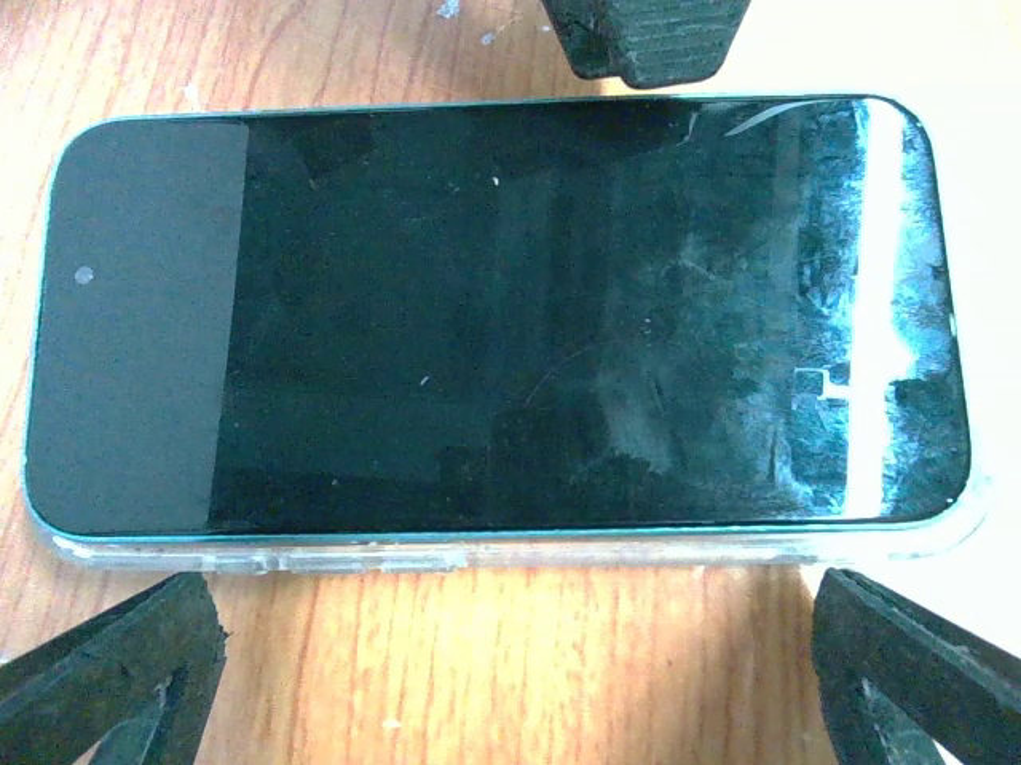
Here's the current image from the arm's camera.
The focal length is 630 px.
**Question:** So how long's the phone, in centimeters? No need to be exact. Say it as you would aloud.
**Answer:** fifteen centimetres

